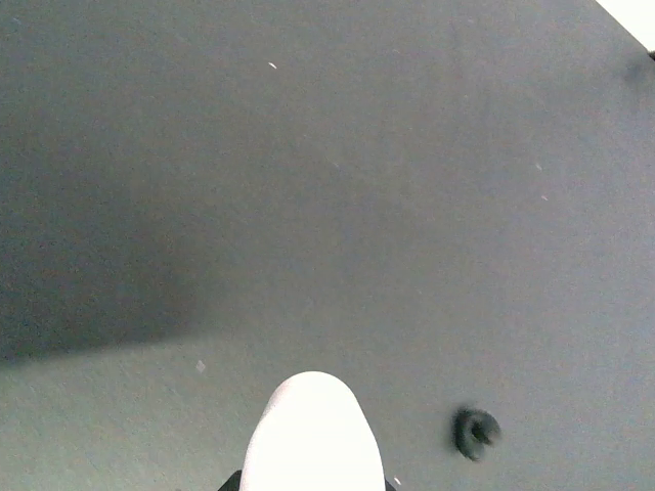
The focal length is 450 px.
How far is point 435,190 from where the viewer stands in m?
0.248

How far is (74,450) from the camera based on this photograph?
12.4 centimetres

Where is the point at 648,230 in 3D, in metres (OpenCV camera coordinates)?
(0.346, -0.016, 0.493)

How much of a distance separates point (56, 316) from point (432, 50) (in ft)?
0.769

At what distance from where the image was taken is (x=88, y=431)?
127 millimetres

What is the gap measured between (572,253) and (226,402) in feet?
1.021

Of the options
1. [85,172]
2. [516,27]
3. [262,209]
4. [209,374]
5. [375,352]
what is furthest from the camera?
[516,27]

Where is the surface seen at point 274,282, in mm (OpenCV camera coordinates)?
(-21, 15, 174)

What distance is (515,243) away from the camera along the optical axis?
301 millimetres

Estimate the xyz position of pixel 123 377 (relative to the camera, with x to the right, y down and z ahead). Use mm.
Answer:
(-64, 41, 135)

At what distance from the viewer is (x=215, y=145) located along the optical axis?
0.163 meters

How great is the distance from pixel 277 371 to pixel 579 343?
0.928ft

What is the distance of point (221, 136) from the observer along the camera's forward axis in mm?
165

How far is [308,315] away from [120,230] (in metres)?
0.081

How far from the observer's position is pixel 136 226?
142 mm

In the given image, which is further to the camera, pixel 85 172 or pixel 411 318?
pixel 411 318

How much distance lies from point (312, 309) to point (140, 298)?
71 mm

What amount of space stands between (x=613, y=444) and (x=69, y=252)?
17.22 inches

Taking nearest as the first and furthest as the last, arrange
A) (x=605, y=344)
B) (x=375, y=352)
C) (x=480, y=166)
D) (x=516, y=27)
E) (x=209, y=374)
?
(x=209, y=374) < (x=375, y=352) < (x=480, y=166) < (x=516, y=27) < (x=605, y=344)

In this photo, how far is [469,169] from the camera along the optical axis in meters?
0.272

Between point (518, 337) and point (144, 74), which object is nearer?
point (144, 74)

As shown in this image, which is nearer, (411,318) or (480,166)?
(411,318)

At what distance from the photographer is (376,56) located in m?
0.226
